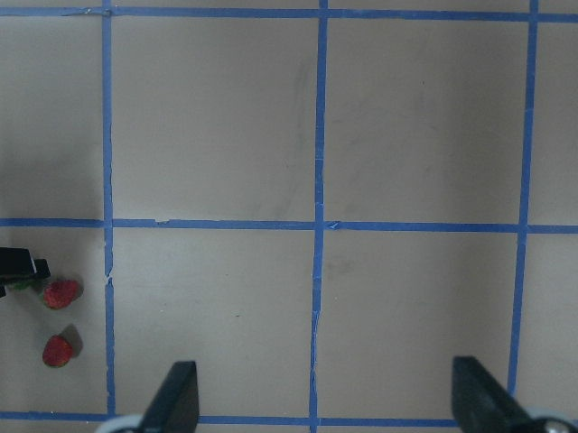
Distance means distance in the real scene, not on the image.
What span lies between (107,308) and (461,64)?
488mm

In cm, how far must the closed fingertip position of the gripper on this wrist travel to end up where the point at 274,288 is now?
32.8

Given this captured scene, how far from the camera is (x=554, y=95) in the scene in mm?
465

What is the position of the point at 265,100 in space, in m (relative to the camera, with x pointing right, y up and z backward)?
(-0.027, 0.131, -0.467)

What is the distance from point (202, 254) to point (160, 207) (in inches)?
2.83

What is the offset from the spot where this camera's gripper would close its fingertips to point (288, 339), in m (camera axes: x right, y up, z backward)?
(-0.014, -0.085, -0.331)

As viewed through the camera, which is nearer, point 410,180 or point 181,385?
point 181,385

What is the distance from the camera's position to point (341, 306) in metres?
0.488

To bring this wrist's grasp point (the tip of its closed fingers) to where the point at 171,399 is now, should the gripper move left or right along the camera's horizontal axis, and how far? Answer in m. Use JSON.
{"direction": "left", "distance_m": 0.046}

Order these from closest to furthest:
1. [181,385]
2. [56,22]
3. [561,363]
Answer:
[181,385] < [56,22] < [561,363]

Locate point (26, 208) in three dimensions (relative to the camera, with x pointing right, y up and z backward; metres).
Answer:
(-0.301, 0.010, -0.478)

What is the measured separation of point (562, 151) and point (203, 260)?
0.425 metres

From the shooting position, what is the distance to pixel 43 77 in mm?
465

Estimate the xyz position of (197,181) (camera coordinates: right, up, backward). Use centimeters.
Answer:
(-10.5, 4.1, -47.5)

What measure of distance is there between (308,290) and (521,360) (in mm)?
265

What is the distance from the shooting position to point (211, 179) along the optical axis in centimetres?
47.5

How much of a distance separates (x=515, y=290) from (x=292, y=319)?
0.261m

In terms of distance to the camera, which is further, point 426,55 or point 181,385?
point 426,55

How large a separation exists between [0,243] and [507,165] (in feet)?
1.923

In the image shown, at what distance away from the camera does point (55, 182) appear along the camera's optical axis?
18.72 inches

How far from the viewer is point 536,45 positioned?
1.511 feet

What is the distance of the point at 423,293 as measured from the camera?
1.594 ft

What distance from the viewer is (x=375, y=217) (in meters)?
0.478

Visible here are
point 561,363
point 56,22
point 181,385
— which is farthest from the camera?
point 561,363

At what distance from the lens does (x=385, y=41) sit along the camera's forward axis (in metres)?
0.461

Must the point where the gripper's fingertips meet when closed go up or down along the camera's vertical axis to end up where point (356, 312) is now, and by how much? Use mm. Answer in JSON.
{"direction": "down", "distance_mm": 53}
